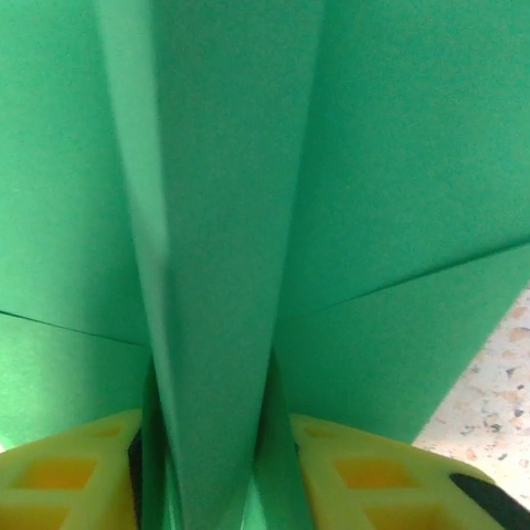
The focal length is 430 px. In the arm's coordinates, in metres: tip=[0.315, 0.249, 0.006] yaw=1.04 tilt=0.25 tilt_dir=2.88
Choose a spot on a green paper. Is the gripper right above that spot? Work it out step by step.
Green paper: at (39, 380)
Going straight down, the gripper lands at: (212, 430)
Gap right in the image ≈ -0.035 m
Gap up in the image ≈ 0.013 m
Image right, in the arm's axes = (cos(yaw), sin(yaw)) = (cos(1.04), sin(1.04)) = (0.506, 0.862)
Image up, in the arm's axes = (-sin(yaw), cos(yaw)) = (-0.862, 0.506)
Move = gap right × image right + gap up × image up = -0.035 × (0.506, 0.862) + 0.013 × (-0.862, 0.506) = (-0.029, -0.024) m
New position = tip + move = (0.315, 0.249) + (-0.029, -0.024) = (0.286, 0.225) m
Distance to move = √((-0.029)² + (-0.024)²) = 0.038 m
Lined up (within 0.02 m)? 0.038 ≥ 0.02, so no
